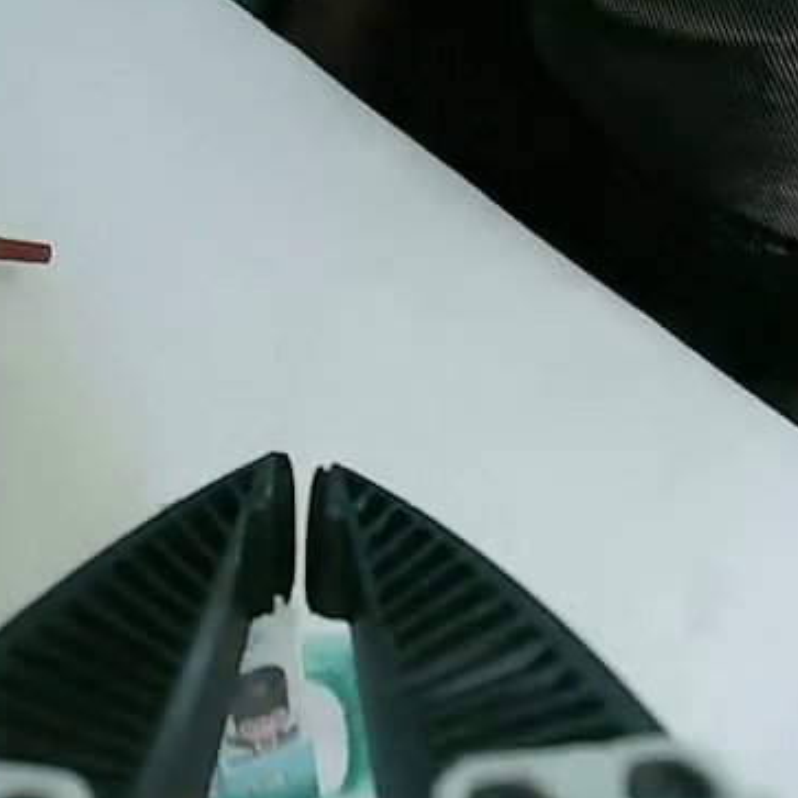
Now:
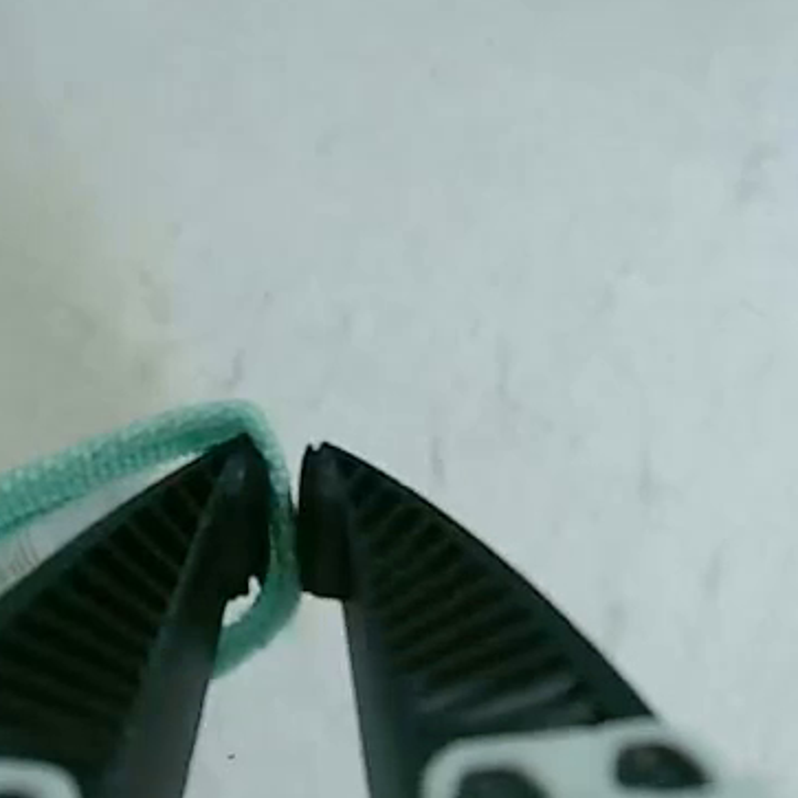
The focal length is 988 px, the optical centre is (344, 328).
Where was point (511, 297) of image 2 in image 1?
hidden
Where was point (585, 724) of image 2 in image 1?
on the gripper
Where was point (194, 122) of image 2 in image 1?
[261, 441]
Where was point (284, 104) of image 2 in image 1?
[334, 444]
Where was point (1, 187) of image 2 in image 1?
[94, 457]
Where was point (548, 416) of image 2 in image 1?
hidden
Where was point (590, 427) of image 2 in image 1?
hidden
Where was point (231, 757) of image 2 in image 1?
out of view
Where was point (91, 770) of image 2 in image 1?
on the gripper
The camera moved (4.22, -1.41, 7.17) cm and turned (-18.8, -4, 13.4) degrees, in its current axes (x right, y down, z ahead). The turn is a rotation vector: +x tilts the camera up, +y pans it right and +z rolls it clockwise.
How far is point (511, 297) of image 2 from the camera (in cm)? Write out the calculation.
In image 1: hidden, so can't triangulate
Depth ≈ 34.4 cm
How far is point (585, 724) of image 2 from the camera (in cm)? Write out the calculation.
In image 1: it moves with the camera, so can't triangulate
Depth ≈ 8.3 cm
